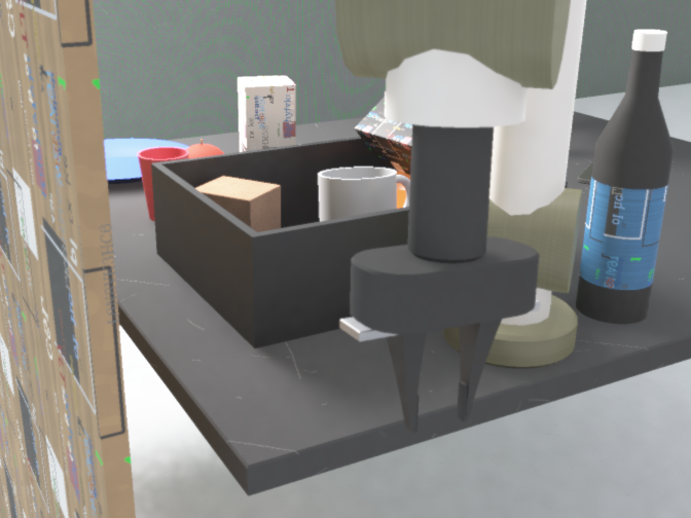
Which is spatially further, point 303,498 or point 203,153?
point 303,498

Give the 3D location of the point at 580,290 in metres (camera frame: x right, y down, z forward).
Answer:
(0.257, 0.034, 0.982)

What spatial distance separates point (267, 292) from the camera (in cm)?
87.2

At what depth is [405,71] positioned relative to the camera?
0.465 m

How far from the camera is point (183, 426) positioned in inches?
73.67

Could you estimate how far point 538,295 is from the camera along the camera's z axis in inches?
34.04

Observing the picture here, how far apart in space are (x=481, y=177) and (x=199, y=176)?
2.217 ft

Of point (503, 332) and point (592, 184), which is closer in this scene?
point (503, 332)

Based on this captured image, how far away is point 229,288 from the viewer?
3.012 ft

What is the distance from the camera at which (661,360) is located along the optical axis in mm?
925

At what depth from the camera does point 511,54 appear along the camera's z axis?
442 mm

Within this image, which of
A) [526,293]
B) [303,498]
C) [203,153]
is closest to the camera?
[526,293]

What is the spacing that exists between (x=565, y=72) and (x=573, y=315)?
0.809 ft

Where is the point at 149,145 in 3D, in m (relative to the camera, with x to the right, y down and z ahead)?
(-0.354, -0.205, 1.579)

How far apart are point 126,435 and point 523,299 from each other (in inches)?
11.68

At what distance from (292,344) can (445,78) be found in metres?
0.489

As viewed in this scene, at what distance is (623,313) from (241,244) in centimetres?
41.5

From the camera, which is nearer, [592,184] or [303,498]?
[592,184]

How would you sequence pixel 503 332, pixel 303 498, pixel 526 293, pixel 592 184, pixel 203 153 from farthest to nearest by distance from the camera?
pixel 303 498 → pixel 203 153 → pixel 592 184 → pixel 503 332 → pixel 526 293

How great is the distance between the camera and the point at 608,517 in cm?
162.8

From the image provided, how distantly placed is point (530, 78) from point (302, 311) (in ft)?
1.601

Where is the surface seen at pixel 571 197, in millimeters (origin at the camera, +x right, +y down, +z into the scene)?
(210, -57, 835)

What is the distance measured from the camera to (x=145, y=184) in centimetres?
122.4
